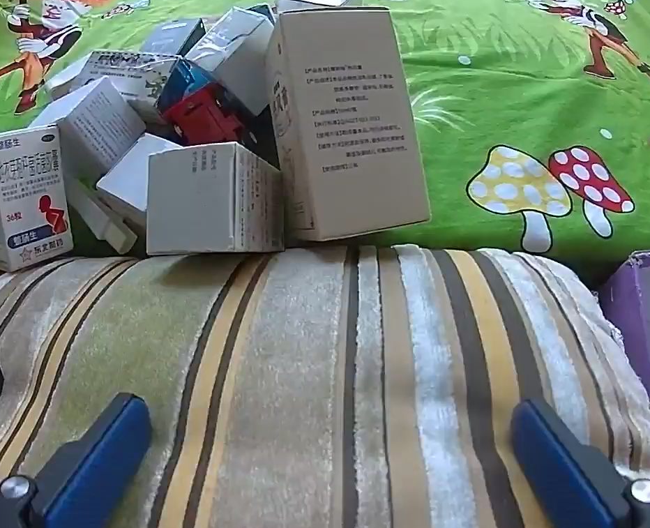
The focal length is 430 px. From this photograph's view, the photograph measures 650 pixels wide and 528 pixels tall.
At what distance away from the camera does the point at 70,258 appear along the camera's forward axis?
19.8 cm

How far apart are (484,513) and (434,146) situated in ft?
0.704

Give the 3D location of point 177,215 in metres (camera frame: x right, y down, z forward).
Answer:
(-0.056, -0.018, 0.156)

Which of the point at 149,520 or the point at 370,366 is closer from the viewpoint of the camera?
the point at 149,520

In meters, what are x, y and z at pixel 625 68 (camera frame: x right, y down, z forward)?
(0.286, -0.189, 0.304)

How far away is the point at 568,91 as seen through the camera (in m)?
0.278

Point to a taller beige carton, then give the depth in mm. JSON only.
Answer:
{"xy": [349, 122], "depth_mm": 163}

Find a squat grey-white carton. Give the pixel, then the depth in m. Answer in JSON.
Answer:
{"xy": [216, 199], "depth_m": 0.152}

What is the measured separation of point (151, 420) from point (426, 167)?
0.199 metres

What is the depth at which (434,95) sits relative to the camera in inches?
10.83

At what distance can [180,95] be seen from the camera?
0.708 ft

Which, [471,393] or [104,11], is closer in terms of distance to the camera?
[471,393]

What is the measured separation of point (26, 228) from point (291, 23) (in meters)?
0.159

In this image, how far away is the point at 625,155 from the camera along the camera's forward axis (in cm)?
24.4

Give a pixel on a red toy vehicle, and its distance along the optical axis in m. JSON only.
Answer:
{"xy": [209, 115], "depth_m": 0.213}

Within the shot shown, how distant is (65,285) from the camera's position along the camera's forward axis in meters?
0.159

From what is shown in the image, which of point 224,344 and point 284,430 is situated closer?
point 284,430

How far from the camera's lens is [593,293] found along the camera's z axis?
8.68 inches

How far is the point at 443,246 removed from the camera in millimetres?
217

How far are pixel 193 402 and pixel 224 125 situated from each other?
15.5 cm
